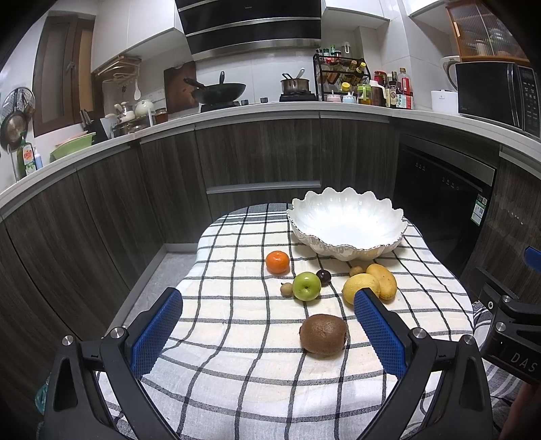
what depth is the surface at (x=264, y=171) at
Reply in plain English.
The camera is 98.7 centimeters from the surface at (x=264, y=171).
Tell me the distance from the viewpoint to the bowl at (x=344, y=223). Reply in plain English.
About 53.4 centimeters.
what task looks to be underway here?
It looks like a pick-and-place task with loose fruit and a bowl, though nothing is being held yet.
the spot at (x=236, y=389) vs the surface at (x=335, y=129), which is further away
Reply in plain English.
The farther one is the surface at (x=335, y=129).
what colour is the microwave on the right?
The microwave is black.
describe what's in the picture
A kitchen with dark wood-grain cabinets and a cluttered counter, where black gripper arms with blue pads reach toward a checked cloth holding assorted fruit and a white scalloped bowl.
